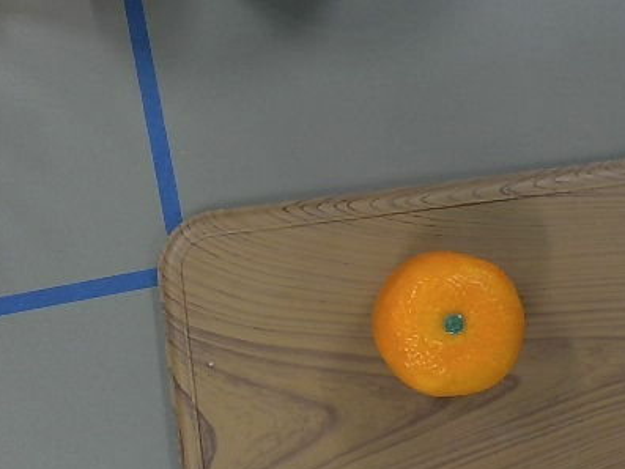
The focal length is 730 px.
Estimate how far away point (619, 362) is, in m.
0.371
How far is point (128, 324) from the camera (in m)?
0.394
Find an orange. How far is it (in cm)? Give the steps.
Position in the image: (446, 317)
Opposite edges: (372, 323), (523, 323)
Span in pixels = 523 - 372 = 151 px
Actual span ≈ 6.9 cm
Distance = focal length * actual span / span in pixels = 730 * 6.9 / 151 = 33.4 cm
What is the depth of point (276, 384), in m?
0.377
